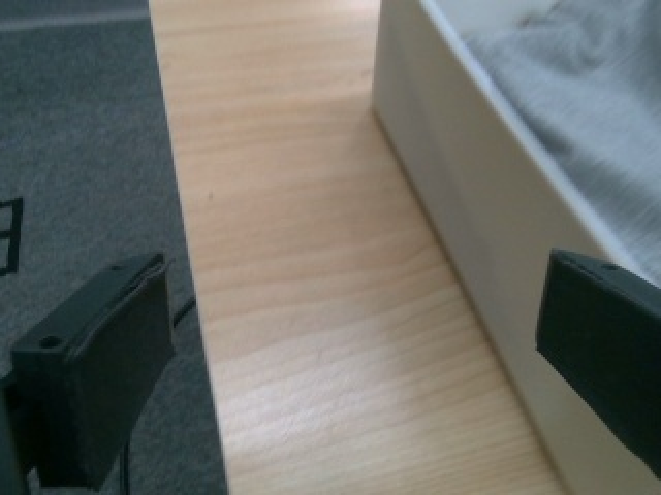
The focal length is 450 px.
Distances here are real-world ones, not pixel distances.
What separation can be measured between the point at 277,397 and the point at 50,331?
12.6 cm

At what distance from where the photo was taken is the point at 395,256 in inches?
8.62

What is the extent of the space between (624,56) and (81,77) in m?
1.286

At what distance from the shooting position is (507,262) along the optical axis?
162mm

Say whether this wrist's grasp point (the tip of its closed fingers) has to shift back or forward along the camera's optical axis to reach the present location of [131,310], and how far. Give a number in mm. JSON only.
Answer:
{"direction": "back", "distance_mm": 40}

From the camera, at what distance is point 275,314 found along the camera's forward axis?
0.197m

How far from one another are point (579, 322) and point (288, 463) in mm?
121

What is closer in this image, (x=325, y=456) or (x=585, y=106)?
(x=325, y=456)

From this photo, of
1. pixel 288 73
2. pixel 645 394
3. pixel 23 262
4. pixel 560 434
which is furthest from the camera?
pixel 23 262

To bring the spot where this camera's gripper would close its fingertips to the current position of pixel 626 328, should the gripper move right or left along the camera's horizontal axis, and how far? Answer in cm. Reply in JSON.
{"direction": "right", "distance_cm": 4.4}

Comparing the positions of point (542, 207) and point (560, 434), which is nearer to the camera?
point (542, 207)

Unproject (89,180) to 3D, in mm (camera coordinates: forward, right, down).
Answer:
(981, -544, -152)

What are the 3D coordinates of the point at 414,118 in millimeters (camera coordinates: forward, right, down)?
(208, 38, -59)

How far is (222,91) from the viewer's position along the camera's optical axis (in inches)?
10.80

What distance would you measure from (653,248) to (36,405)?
0.201 meters

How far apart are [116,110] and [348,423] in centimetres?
116.0

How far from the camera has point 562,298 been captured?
8.9 centimetres

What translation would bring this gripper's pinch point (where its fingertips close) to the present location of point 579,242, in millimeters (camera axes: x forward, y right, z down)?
(6, 61, -9)

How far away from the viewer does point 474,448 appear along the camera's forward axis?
6.83 inches

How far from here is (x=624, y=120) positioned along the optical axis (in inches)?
8.84

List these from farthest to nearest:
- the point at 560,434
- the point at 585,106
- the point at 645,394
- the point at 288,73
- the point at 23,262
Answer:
the point at 23,262, the point at 288,73, the point at 585,106, the point at 560,434, the point at 645,394

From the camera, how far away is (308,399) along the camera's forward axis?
0.178 meters

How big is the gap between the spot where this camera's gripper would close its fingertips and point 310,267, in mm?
99

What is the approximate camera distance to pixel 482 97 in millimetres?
145

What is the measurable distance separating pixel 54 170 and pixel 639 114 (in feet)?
3.601

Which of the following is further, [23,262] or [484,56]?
[23,262]

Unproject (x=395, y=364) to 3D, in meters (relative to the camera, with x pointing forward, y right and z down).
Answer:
(0.189, 0.027, 0.049)
